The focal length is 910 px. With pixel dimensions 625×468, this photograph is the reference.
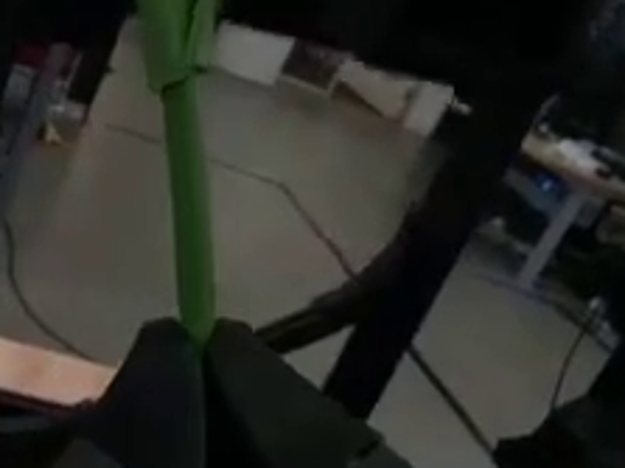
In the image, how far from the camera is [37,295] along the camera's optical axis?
277.9cm

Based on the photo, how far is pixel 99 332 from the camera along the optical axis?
2.759 m

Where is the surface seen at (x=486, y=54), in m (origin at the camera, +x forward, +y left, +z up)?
(0.194, -0.034, 0.037)

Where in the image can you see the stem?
(183, 234)

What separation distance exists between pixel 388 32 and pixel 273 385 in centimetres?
11.4

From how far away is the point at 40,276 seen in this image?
2909mm

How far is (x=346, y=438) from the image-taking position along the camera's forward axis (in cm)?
7.7

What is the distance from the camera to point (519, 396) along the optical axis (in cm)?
404.2

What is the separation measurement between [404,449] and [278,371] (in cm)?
310.2

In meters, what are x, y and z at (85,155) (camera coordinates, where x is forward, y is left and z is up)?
(4.253, 1.094, 0.378)

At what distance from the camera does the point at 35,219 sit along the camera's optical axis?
10.785 ft

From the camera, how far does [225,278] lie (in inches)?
142.09

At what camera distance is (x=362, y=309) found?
0.719m
